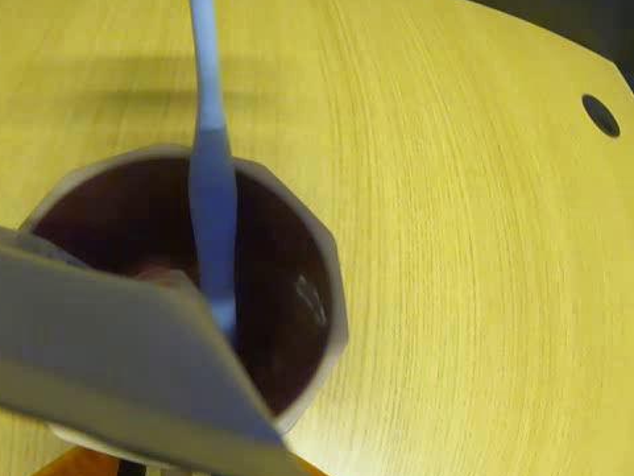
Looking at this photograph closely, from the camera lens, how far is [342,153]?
248 millimetres

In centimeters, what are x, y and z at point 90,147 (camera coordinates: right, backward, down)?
(-12.6, -21.0, -6.1)

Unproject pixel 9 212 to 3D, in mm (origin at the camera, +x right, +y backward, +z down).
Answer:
(-163, -183, -16)

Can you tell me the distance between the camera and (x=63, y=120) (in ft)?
0.695

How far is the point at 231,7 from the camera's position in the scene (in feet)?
0.916

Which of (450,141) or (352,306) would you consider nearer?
(352,306)

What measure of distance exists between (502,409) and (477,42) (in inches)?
13.12

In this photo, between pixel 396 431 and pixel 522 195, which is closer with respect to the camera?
pixel 396 431

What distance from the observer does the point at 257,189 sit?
9.4 centimetres

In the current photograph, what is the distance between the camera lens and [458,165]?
0.270m

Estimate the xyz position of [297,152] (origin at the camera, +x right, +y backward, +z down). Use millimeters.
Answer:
(-10, -240, -55)

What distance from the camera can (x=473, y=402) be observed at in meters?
0.216

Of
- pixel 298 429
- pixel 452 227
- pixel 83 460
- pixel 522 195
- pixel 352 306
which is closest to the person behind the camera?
pixel 83 460

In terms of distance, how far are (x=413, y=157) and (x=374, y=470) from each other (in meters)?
0.203

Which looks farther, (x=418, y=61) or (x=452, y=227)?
(x=418, y=61)

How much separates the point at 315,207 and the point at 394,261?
0.180 ft

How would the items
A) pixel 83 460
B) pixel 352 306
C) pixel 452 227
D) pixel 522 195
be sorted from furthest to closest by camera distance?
pixel 522 195, pixel 452 227, pixel 352 306, pixel 83 460

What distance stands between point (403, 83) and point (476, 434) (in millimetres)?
259

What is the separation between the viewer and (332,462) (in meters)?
0.186

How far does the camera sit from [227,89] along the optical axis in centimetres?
24.7

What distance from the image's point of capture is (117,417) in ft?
0.212

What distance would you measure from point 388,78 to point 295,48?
70 mm

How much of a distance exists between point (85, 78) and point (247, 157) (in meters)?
0.126
